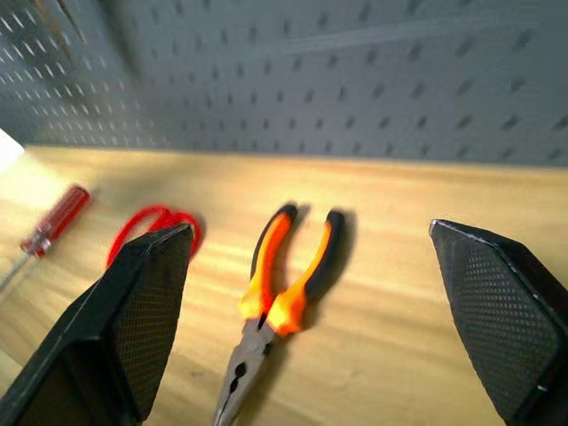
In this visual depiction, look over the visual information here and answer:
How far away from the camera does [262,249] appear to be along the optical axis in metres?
0.238

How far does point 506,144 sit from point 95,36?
1.072 ft

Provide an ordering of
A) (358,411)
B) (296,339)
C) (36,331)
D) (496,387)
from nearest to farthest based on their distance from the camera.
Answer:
(496,387) → (358,411) → (296,339) → (36,331)

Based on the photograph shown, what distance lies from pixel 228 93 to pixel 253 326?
190 millimetres

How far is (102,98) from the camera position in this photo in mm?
372

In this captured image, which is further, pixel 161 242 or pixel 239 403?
pixel 239 403

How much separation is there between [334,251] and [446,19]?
0.143 meters

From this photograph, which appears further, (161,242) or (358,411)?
(358,411)

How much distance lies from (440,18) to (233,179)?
0.195 meters

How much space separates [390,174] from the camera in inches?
9.62

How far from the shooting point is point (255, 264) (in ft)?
0.784

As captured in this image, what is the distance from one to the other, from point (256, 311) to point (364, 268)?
0.071m

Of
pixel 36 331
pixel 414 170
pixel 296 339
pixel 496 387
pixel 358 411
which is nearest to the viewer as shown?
pixel 496 387

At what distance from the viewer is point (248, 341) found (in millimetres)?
204

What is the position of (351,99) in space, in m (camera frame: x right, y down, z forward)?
(0.053, -0.081, 0.249)

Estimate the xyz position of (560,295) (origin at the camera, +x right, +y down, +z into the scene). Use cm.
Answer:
(5.1, 1.5, 6.3)

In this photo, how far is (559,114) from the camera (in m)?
0.195

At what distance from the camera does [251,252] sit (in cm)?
25.4

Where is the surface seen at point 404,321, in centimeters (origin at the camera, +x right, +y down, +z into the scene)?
(6.7, 5.8, 18.5)

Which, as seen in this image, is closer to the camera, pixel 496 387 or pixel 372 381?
pixel 496 387

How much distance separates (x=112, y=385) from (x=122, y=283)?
18 millimetres

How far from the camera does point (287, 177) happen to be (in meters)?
0.288

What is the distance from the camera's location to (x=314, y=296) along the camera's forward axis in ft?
0.693
